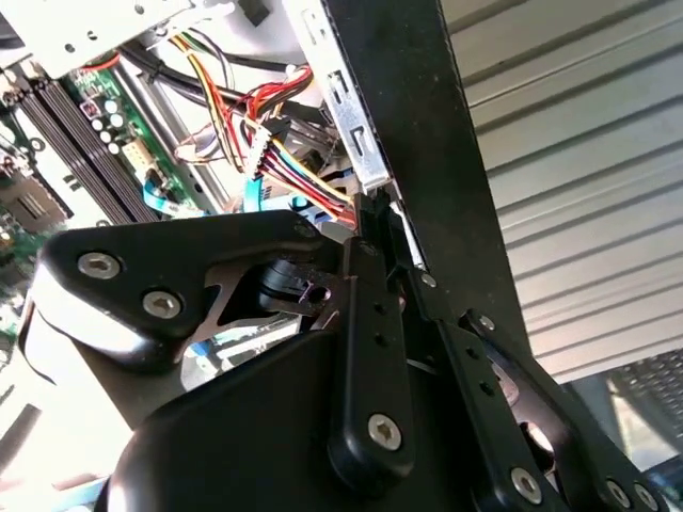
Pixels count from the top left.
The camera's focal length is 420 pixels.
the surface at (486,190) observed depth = 17 centimeters
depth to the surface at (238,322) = 11 centimeters
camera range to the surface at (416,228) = 18 centimeters
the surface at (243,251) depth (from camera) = 10 centimeters
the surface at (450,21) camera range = 30 centimeters
